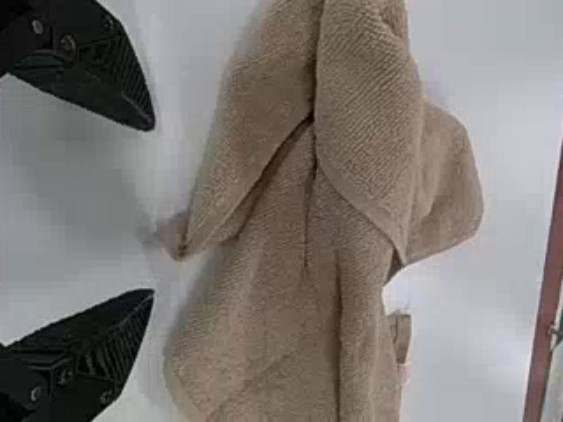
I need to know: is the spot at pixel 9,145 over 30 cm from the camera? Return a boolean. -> False
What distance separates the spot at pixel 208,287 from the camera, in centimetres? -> 23.7
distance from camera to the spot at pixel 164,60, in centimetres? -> 19.0
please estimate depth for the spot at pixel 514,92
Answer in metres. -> 0.358
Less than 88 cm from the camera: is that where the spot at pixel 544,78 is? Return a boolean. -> True
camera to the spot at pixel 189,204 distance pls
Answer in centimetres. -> 21.6
